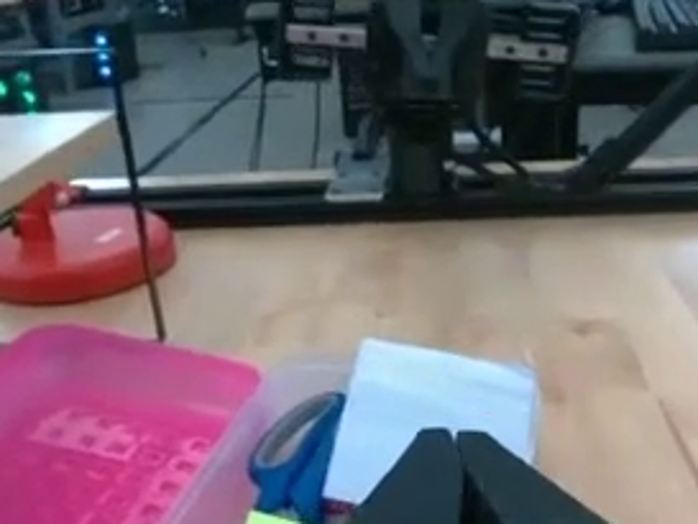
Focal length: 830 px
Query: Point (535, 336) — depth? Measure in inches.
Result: 19.4 inches
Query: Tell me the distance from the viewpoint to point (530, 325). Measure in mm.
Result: 504 millimeters
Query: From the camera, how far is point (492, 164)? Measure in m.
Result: 0.733 meters
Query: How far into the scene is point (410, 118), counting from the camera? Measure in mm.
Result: 698 millimeters
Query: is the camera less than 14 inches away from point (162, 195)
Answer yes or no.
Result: no
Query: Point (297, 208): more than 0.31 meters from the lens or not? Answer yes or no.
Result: yes
